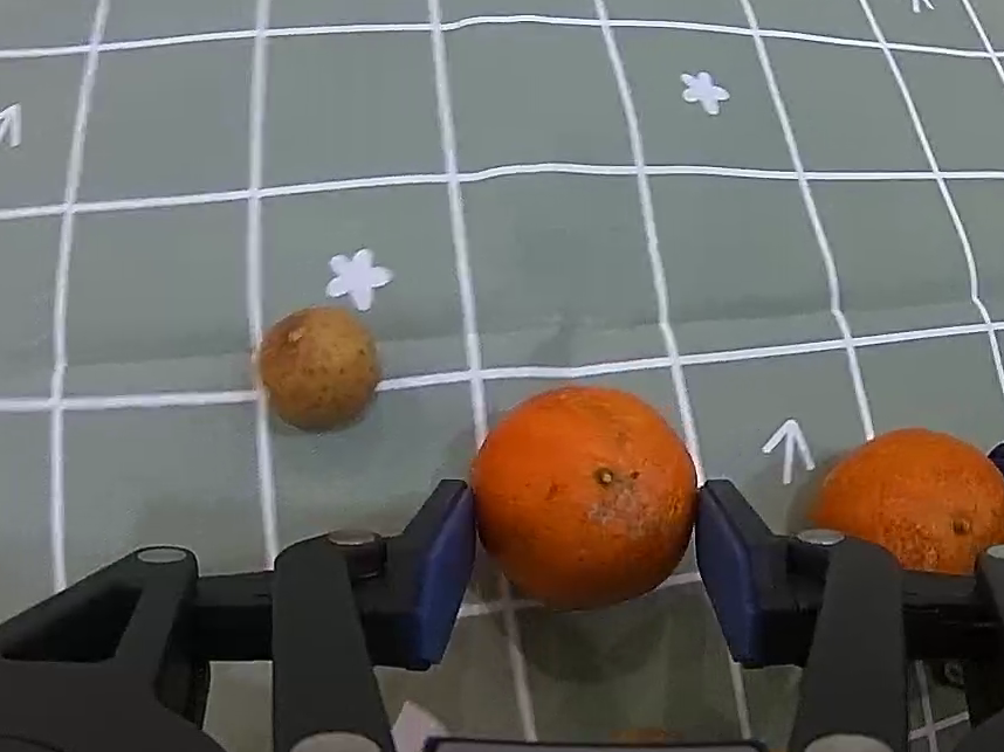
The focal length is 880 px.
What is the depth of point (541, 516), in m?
0.142
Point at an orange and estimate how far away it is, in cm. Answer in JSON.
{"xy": [580, 476], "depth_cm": 14.3}
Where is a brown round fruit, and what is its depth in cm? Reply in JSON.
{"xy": [321, 371], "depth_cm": 16.5}
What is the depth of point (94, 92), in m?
0.194
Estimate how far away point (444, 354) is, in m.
0.189
